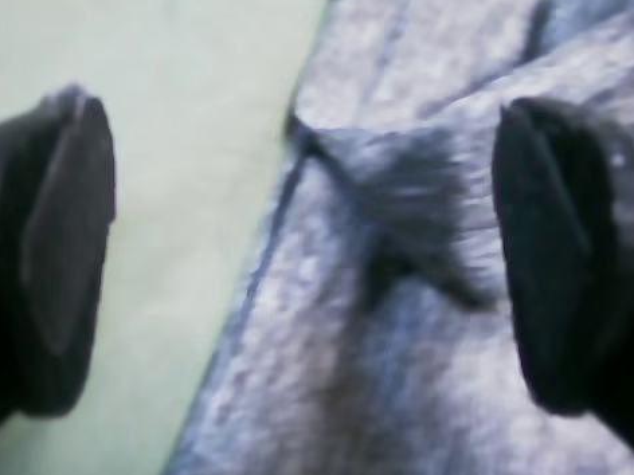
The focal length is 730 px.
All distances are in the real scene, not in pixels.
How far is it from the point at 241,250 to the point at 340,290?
0.022 m

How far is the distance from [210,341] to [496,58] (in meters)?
0.096

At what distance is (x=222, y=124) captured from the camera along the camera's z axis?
159mm

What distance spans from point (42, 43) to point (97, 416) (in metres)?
0.081

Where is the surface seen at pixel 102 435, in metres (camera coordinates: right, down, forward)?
(-0.040, 0.037, 0.140)

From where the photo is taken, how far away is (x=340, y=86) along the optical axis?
0.545ft

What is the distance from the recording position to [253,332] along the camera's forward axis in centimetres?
14.9

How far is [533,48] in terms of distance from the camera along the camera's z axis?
0.177 meters

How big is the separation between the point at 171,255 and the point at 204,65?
4.5cm

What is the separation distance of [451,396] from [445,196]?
40 millimetres

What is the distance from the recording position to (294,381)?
0.147 m

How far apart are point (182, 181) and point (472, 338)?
69 mm

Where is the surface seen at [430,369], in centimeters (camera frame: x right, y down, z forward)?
(2.3, 2.7, 15.1)

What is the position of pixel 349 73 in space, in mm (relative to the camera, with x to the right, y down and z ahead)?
(8, -38, 167)

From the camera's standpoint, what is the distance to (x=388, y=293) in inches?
6.04

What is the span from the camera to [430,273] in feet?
0.497

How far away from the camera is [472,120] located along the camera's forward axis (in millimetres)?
148

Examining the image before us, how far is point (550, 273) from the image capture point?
84mm
